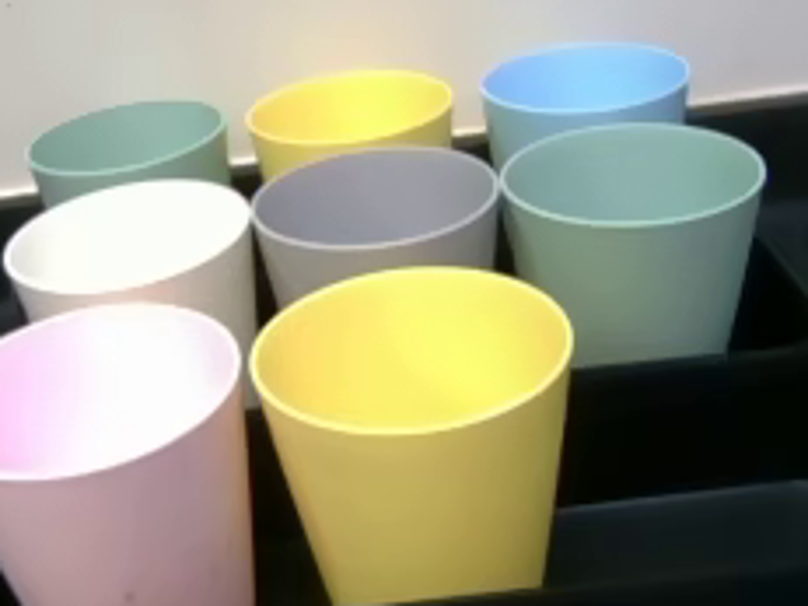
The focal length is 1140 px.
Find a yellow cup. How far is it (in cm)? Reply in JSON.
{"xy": [410, 366], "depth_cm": 29.5}
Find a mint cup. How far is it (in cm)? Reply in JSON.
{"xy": [634, 194], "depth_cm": 35.8}
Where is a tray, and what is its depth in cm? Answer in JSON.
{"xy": [774, 506], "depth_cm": 32.6}
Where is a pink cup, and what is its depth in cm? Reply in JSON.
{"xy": [82, 418], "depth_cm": 29.9}
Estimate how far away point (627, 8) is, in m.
0.452
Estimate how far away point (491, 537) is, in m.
0.257
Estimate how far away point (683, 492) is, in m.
0.333
